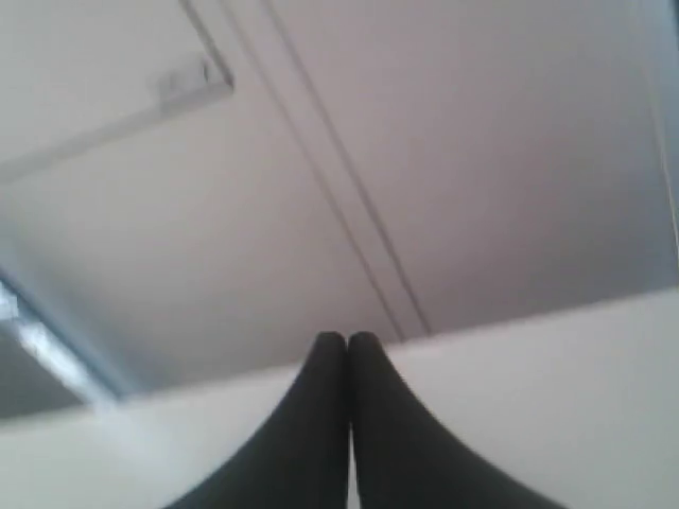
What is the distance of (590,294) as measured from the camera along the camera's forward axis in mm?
1041

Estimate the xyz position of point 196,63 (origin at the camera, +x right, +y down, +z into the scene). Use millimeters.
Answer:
(-221, -265, 824)

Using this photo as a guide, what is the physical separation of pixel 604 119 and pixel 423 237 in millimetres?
354

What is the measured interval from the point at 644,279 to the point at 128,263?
1.007 metres

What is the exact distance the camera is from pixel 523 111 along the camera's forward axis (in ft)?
2.737

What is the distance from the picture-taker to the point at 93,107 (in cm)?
87.5

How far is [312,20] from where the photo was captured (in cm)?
78.3

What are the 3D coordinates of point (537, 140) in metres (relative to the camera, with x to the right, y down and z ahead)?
(0.325, -0.150, 0.858)

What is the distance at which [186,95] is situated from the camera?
854 mm

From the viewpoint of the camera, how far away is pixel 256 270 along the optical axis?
1056mm

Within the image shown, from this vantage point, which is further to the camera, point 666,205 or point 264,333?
point 264,333

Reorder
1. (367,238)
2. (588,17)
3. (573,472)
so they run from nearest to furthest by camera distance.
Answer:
(573,472) < (588,17) < (367,238)

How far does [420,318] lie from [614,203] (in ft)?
1.405

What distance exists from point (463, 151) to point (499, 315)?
0.399m

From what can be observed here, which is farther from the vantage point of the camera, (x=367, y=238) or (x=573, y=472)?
(x=367, y=238)

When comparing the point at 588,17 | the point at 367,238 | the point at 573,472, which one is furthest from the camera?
the point at 367,238

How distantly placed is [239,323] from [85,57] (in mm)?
599

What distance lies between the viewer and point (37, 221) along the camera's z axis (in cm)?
101.4

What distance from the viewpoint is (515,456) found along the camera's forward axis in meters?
0.500

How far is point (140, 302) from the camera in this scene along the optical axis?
112.7cm

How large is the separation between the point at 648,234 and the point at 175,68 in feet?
2.823

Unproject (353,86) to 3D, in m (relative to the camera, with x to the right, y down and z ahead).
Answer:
(0.025, -0.232, 0.833)

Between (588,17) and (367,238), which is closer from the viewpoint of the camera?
(588,17)
